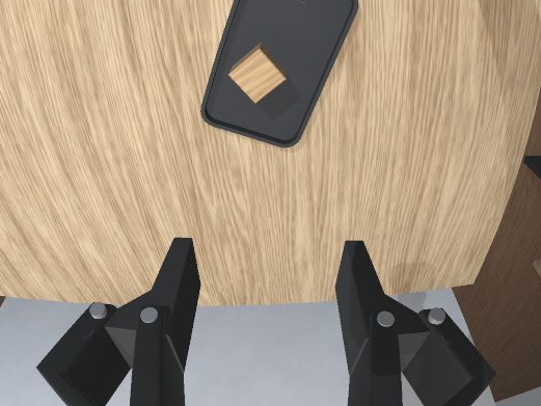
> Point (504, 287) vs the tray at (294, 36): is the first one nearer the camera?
no
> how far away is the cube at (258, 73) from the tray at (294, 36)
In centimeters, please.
About 6.1 centimeters.
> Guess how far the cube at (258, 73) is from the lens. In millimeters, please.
Its depth is about 300 millimeters.
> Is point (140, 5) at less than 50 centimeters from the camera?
yes
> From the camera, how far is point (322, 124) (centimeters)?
Roughly 37.4 centimeters.
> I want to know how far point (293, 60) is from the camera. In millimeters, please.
About 329 millimeters from the camera.
